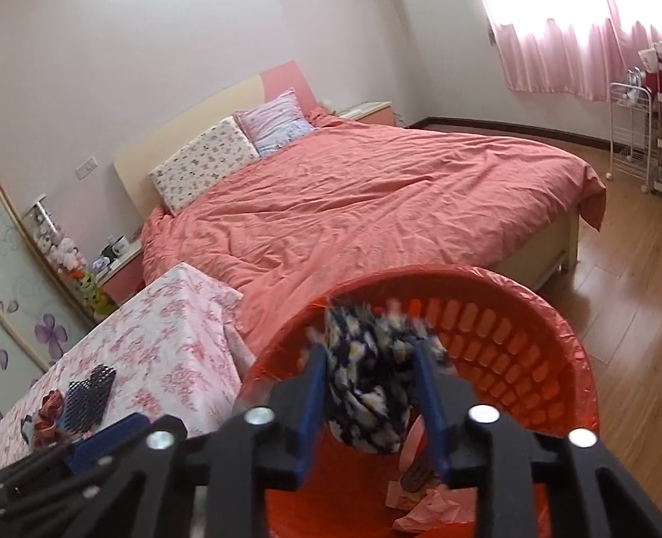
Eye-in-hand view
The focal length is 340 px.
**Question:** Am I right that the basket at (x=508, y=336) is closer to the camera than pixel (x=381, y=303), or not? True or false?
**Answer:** true

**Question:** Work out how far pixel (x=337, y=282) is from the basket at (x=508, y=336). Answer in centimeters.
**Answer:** 49.7

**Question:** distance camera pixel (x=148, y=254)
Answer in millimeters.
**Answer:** 1559

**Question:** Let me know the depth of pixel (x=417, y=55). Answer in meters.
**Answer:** 2.501

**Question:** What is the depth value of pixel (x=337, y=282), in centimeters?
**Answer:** 73.7

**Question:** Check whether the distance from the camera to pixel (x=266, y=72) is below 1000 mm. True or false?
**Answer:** false

